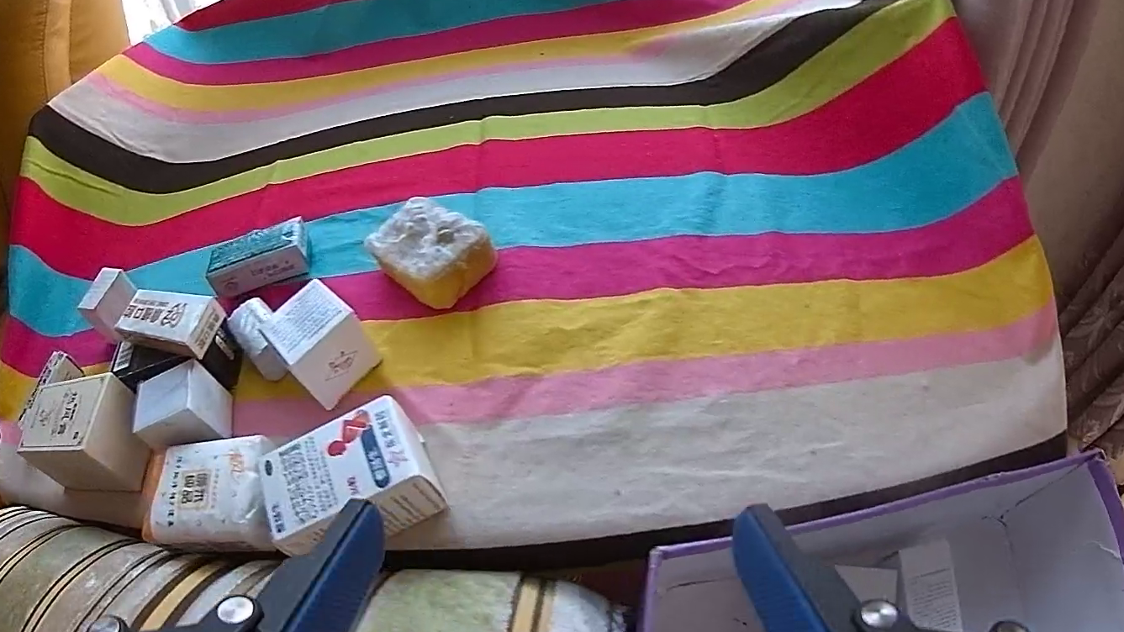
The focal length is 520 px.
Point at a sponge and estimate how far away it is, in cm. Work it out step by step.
Pixel: (437, 252)
Endpoints: (397, 283), (467, 217)
Apparent span = √((467 - 397)² + (283 - 217)²) = 96 px
True span ≈ 5.1 cm
Distance = focal length · true span / apparent span = 520 · 5.1 / 96 = 27.6 cm
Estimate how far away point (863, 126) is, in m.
0.316
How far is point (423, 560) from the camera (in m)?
0.206
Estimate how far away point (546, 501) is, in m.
0.211
